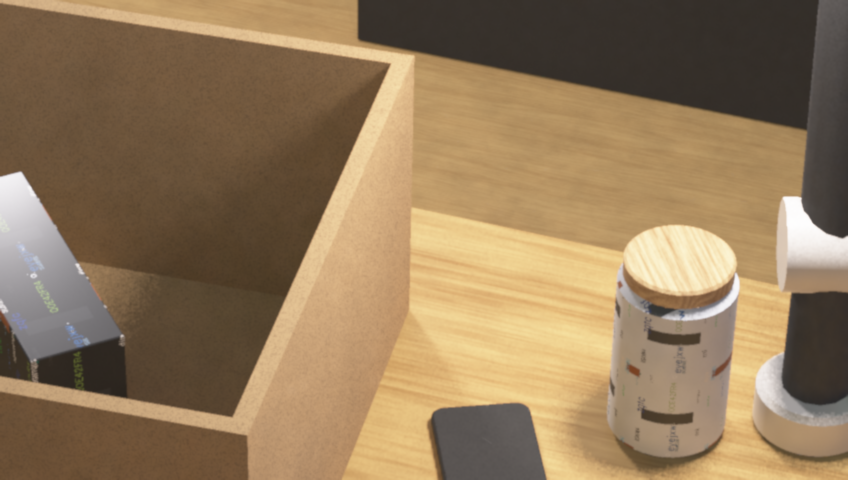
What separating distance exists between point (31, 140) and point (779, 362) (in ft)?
1.802

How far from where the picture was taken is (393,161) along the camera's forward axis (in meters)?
2.099

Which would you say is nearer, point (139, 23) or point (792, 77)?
point (139, 23)

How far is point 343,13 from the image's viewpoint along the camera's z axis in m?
3.807

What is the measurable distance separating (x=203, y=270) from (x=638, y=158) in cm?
139.3

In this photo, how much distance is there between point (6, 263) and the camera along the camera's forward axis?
201.1 centimetres

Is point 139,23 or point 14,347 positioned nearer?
point 14,347

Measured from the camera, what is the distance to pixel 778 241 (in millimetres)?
2084

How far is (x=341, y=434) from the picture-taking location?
2.075 m

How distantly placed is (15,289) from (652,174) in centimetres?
165.5

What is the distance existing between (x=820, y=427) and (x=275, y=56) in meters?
0.445

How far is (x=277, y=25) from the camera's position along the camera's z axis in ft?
12.413

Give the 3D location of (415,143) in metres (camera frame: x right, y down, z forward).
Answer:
(-0.010, -0.111, 3.597)

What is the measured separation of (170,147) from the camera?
219.3 centimetres

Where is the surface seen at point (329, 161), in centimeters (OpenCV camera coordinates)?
(-6.5, -5.4, 216.7)

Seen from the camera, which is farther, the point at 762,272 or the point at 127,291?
the point at 762,272

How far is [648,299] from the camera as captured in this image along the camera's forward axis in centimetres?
204.5

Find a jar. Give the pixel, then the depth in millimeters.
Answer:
[672,341], 2054 millimeters
